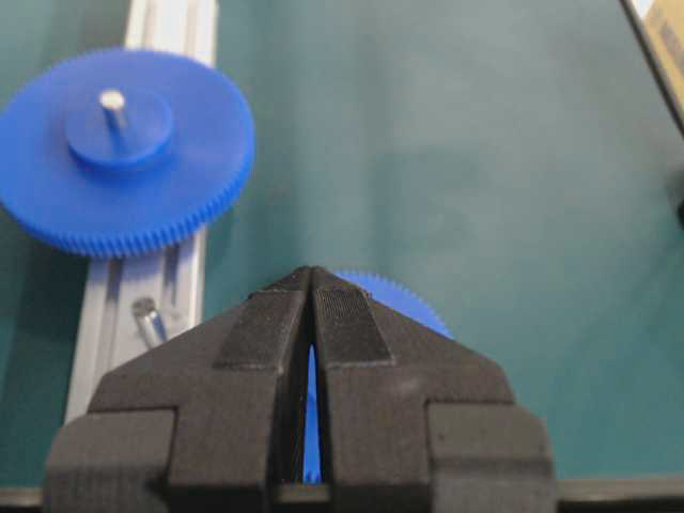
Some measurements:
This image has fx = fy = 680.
Can you tell how far the spot at (596, 329) is from the camera, in millimetres? A rough figure will do. Tell me briefly.
Close to 397 mm.
Which is the far one, the spot at (68, 76) or the spot at (58, 392)? Tell me briefly.
Looks like the spot at (68, 76).
Which one is farther, camera-wise: the spot at (453, 352) or the spot at (671, 406)? Answer in a sentence.
The spot at (671, 406) is more distant.
Give me the range from the camera to the spot at (344, 243). (Unit: millimetres) A rough figure will do. Tell me briefly.
419 mm from the camera.
How far away does the spot at (370, 485) sit from the point where this was shot, in millimetres? A rough figure will do. Tell me briefly.
About 86 mm.
need distance the spot at (453, 352) to the spot at (370, 485)
(Unit: millimetres) A rough figure will do. Tell me briefly.
Close to 26 mm.
